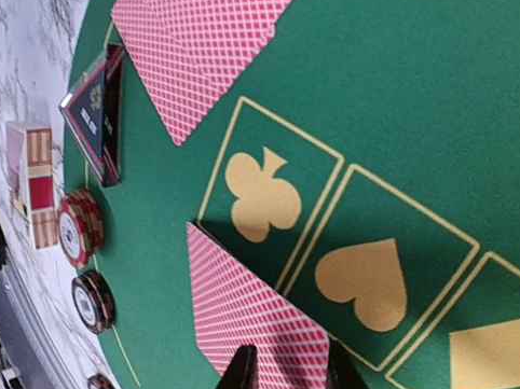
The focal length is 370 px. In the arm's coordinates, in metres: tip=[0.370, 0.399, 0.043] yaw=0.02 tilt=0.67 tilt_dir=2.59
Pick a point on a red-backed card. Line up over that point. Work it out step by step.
Red-backed card: pixel (237, 309)
Where the gripper would land: (297, 353)
Gap right in the image: about -0.032 m
Gap up in the image: about 0.000 m
Image right, in the arm's axes = (cos(yaw), sin(yaw)) = (cos(0.02), sin(0.02)) = (1.000, 0.020)
Image up, in the arm's axes = (-sin(yaw), cos(yaw)) = (-0.020, 1.000)
Move = gap right * image right + gap up * image up = -0.032 * (1.000, 0.020) + 0.000 * (-0.020, 1.000) = (-0.032, -0.001) m
Goal = tip + move = (0.370, 0.399) + (-0.032, -0.001) = (0.338, 0.398) m
Length of the move = sqrt((-0.032)^2 + (-0.001)^2) = 0.032 m
Lined up to begin with (within 0.02 m)? 0.032 >= 0.02, so no
